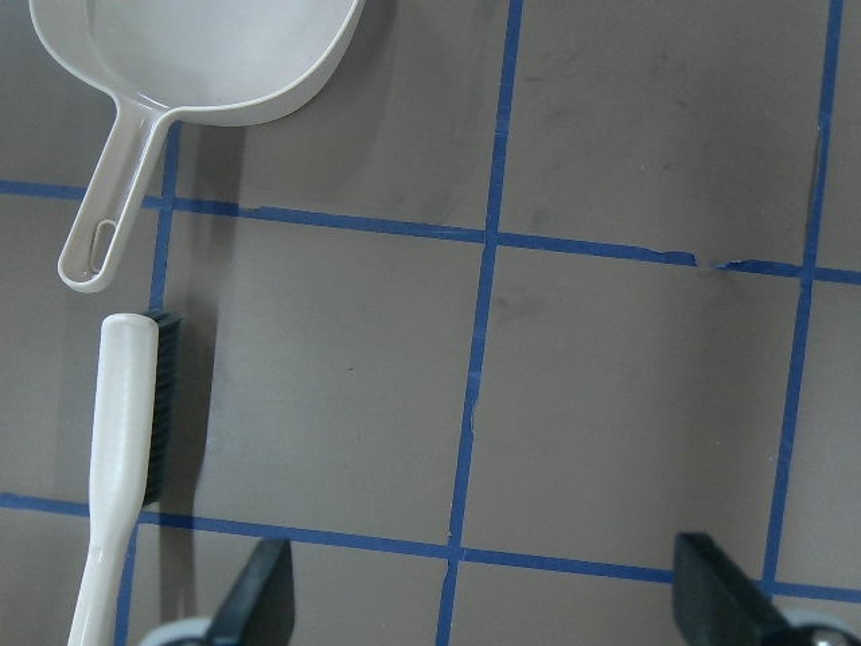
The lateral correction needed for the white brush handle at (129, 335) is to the left.
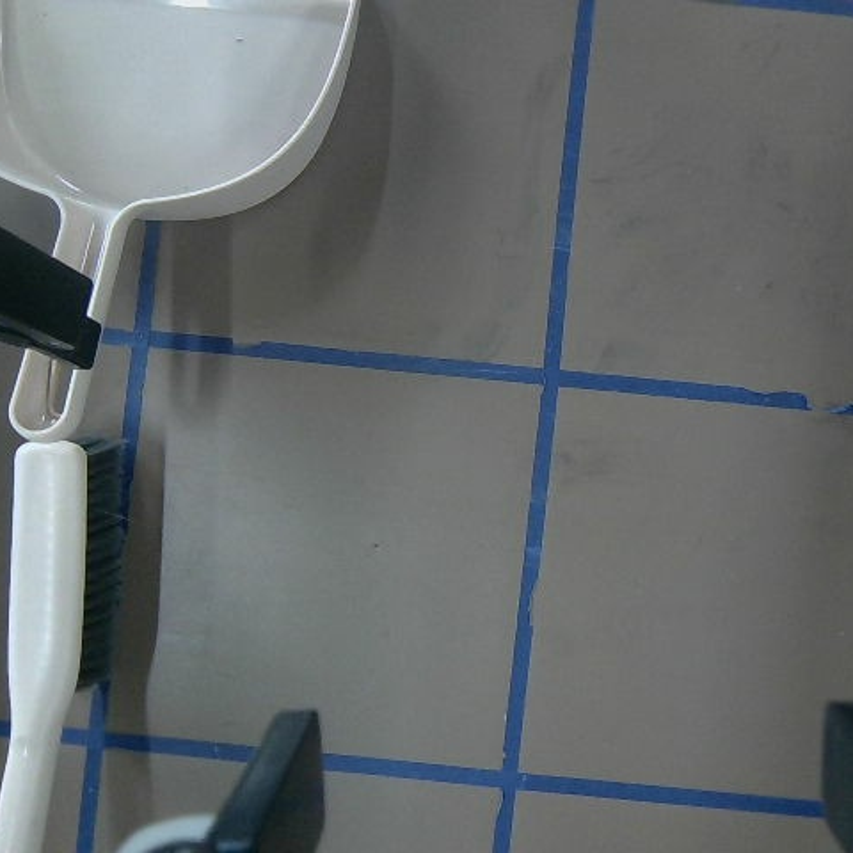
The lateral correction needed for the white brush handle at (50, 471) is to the left.
